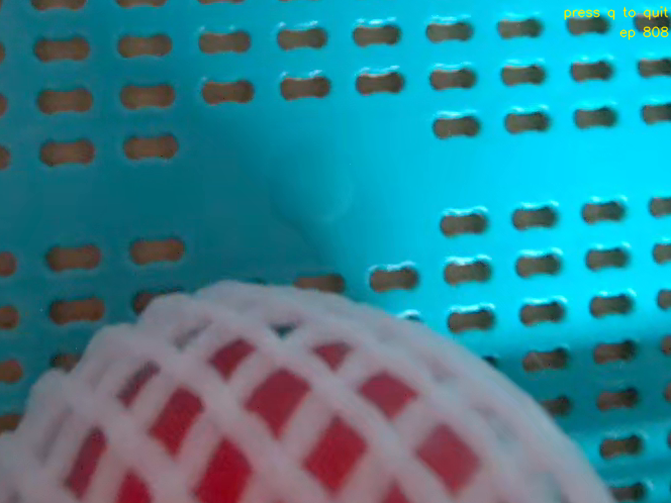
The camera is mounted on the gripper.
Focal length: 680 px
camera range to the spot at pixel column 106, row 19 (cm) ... 12.0
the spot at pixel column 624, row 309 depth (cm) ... 15.4
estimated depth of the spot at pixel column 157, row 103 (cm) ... 12.4
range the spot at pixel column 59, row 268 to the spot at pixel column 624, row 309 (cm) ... 11.5
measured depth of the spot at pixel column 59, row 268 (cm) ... 12.3
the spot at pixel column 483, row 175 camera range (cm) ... 14.2
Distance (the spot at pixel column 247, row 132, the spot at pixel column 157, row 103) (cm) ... 1.8
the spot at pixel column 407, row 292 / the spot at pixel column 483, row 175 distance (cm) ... 2.7
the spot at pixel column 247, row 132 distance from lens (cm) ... 12.8
